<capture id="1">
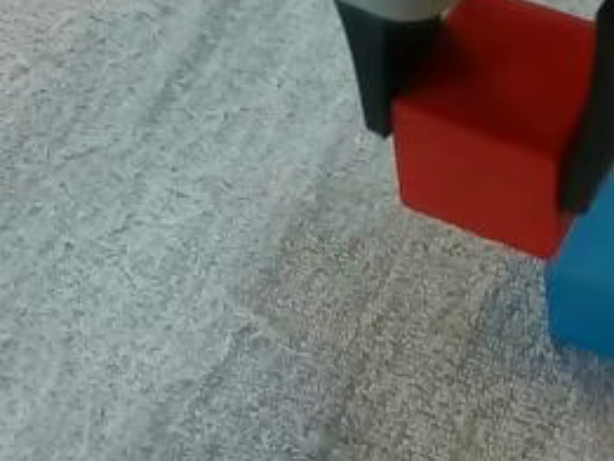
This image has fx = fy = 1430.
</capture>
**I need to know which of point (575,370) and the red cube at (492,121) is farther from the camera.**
Point (575,370).

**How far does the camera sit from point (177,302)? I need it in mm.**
Approx. 445 mm.

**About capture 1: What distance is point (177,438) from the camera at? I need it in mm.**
Approx. 419 mm.

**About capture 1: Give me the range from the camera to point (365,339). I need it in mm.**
Approx. 427 mm.

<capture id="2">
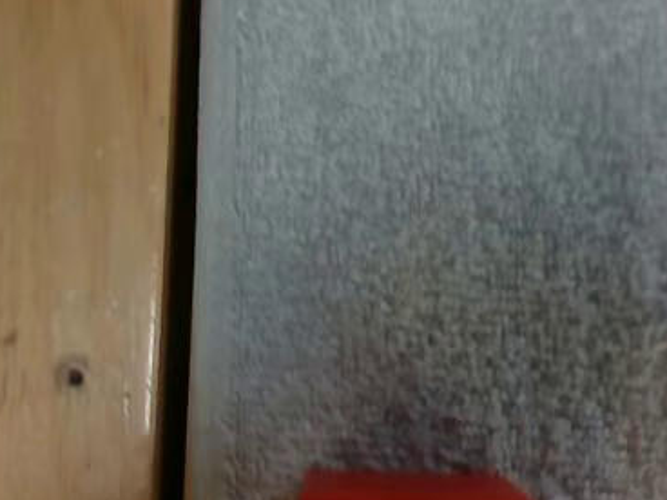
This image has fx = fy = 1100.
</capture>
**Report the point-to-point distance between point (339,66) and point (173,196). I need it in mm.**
Approx. 41 mm.

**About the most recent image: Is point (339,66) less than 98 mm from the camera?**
No.

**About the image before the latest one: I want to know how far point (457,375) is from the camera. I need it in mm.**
Approx. 415 mm.

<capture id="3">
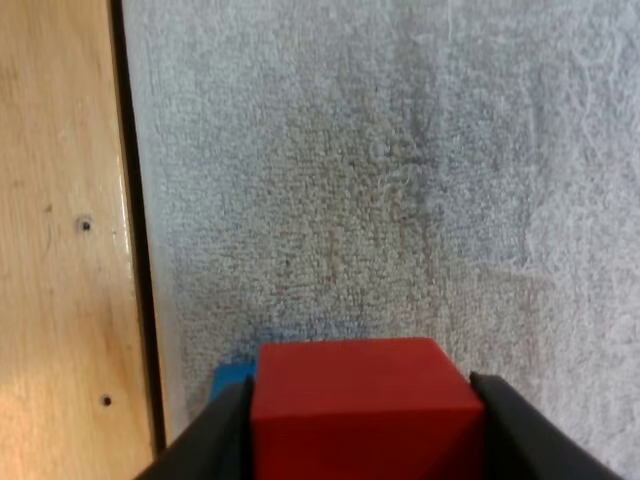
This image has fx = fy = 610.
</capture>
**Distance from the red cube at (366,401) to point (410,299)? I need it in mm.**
Approx. 147 mm.

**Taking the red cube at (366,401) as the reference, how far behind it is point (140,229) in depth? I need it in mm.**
Approx. 130 mm.

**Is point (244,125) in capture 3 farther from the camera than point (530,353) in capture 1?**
No.

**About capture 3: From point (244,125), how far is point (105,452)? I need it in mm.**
Approx. 130 mm.

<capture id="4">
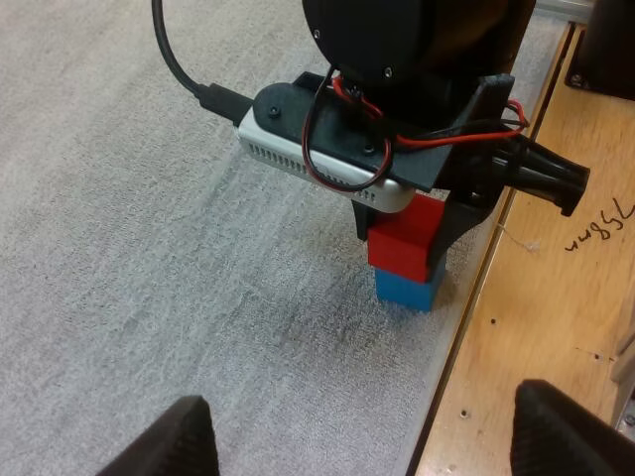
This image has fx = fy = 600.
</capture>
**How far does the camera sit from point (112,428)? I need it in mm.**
Approx. 384 mm.

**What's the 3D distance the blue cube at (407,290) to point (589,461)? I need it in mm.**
Approx. 313 mm.

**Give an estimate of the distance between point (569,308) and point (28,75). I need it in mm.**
Approx. 525 mm.

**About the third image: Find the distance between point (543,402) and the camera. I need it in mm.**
Approx. 249 mm.

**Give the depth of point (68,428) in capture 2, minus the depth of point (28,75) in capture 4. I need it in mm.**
-381 mm.

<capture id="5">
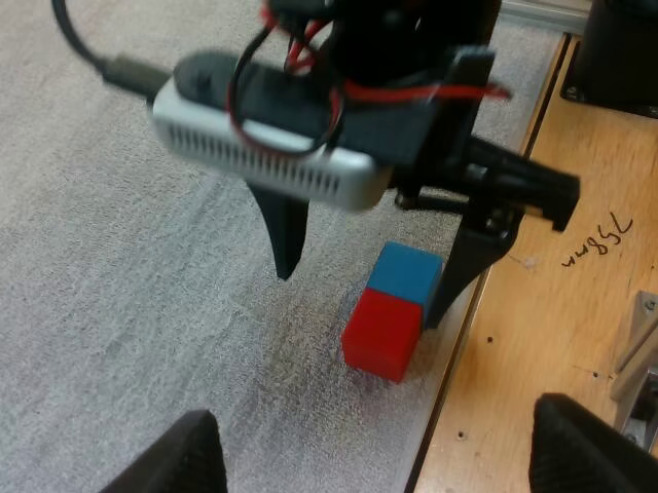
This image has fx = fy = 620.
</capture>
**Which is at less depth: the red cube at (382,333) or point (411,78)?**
Point (411,78).

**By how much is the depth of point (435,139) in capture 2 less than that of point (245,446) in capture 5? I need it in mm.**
164 mm.

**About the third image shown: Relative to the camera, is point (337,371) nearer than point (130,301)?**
Yes.

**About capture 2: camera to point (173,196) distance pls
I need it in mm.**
Approx. 213 mm.

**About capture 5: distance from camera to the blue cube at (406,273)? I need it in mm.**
Approx. 373 mm.

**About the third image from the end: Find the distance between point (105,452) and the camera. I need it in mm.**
Approx. 225 mm.

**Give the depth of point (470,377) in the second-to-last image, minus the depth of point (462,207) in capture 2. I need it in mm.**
165 mm.

